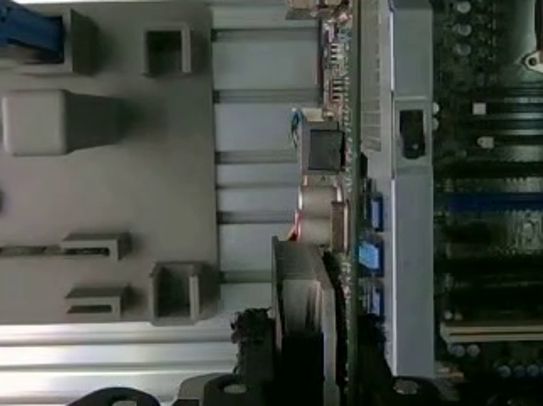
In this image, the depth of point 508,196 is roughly 419 mm.
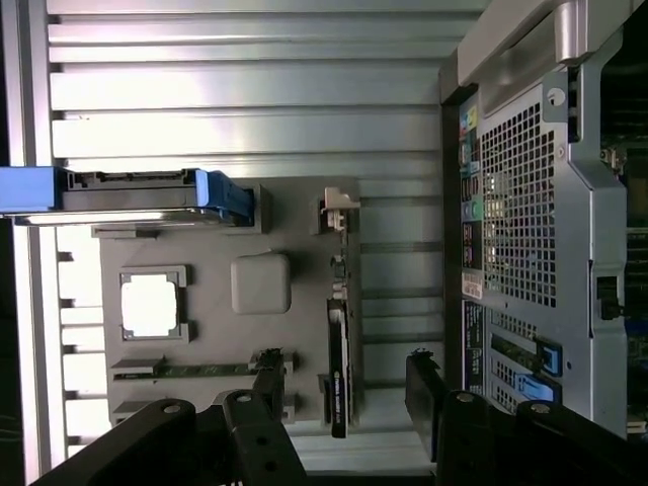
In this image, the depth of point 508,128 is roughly 249 mm.
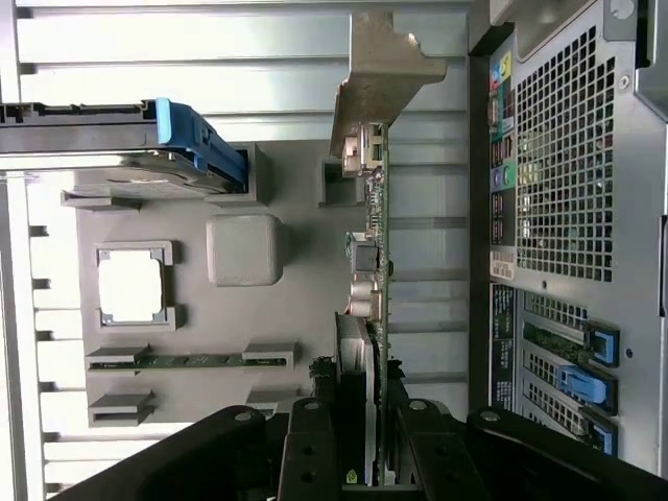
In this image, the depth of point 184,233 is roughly 301 mm.
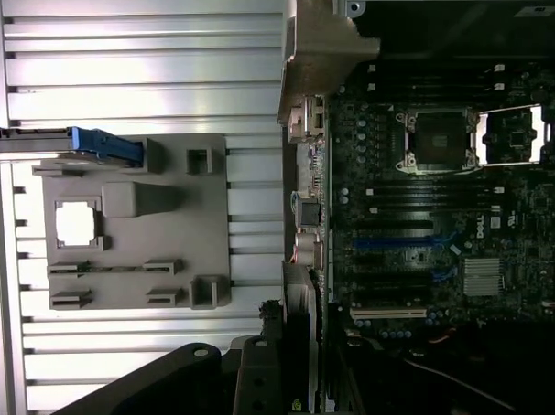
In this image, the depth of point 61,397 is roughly 445 mm.
